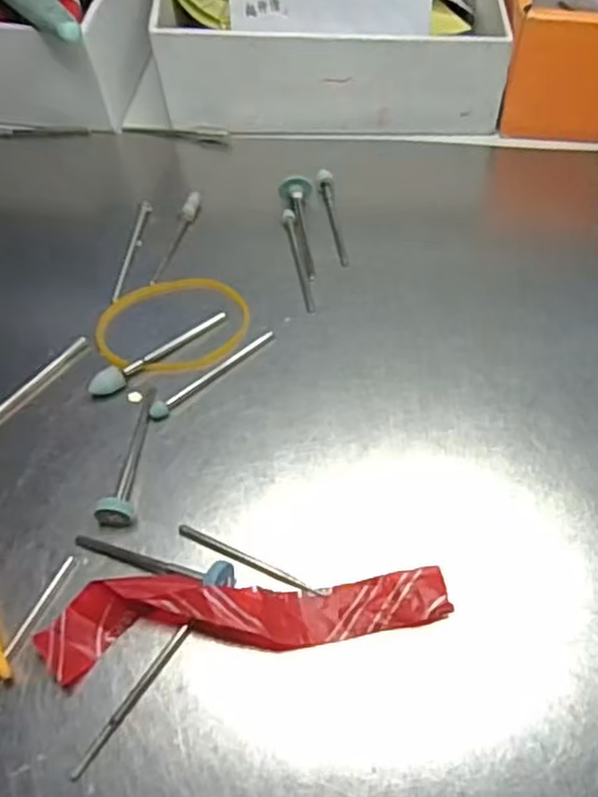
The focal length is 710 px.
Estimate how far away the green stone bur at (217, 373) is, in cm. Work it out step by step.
Opposite edges: (149, 417), (273, 339)
Real size ~ 4.4 cm
Size in the image = sqrt((273 - 149)**2 + (417 - 339)**2) = 146 px
Distance = focal length * real size / size in the image = 710 * 4.4 / 146 = 21.4 cm
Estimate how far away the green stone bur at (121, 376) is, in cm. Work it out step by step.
Opposite edges: (87, 390), (226, 320)
Real size ~ 4.7 cm
Size in the image = sqrt((226 - 87)**2 + (390 - 320)**2) = 156 px
Distance = focal length * real size / size in the image = 710 * 4.7 / 156 = 21.4 cm
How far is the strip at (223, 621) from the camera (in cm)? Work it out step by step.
Opposite edges: (33, 642), (442, 574)
Real size ~ 10.1 cm
Size in the image = sqrt((442 - 33)**2 + (642 - 574)**2) = 415 px
Distance = focal length * real size / size in the image = 710 * 10.1 / 415 = 17.3 cm
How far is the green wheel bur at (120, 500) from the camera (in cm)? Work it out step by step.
Opposite edges: (141, 393), (120, 528)
Real size ~ 3.8 cm
Size in the image = sqrt((141 - 120)**2 + (528 - 393)**2) = 137 px
Distance = focal length * real size / size in the image = 710 * 3.8 / 137 = 19.7 cm
